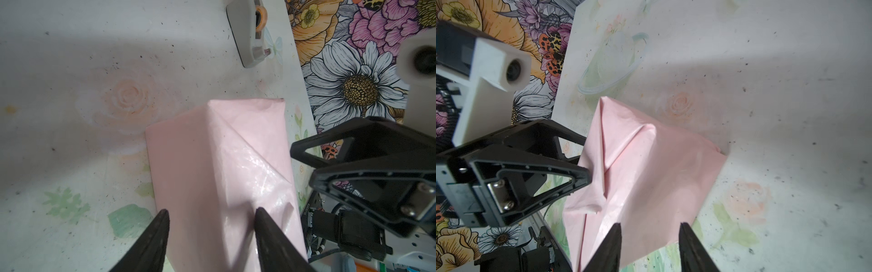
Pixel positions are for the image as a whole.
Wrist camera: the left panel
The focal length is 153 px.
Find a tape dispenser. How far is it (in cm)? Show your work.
Pixel: (247, 35)
Opposite edges: (233, 36), (264, 26)
Apparent size = √((264 − 233)² + (36 − 26)²) = 33 px
Actual size ≈ 6.1 cm
Depth = focal length × actual size / apparent size = 153 × 6.1 / 33 = 28.3 cm
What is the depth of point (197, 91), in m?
0.236
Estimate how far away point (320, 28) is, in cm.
52.4
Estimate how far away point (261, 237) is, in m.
0.088
